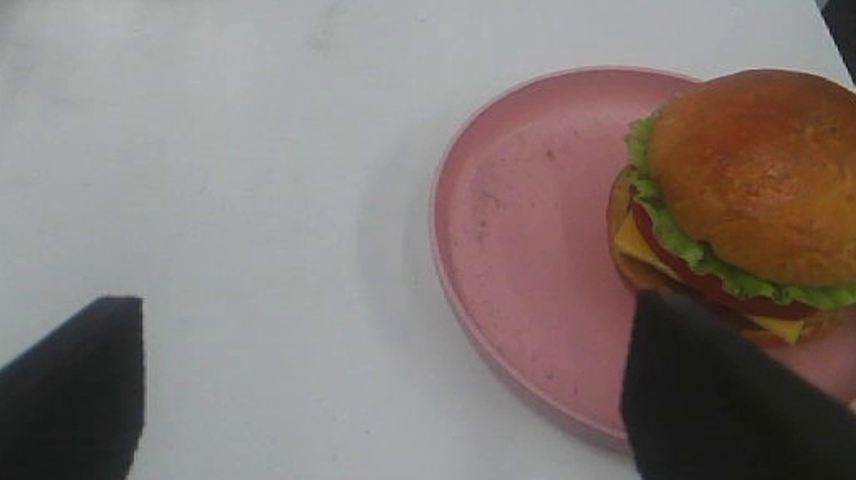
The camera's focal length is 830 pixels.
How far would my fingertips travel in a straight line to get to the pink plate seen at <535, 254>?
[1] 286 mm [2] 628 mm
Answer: 1
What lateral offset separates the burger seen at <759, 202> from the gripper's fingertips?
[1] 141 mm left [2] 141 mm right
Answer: 2
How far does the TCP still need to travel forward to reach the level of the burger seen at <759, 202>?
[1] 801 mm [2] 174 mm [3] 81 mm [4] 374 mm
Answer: 2
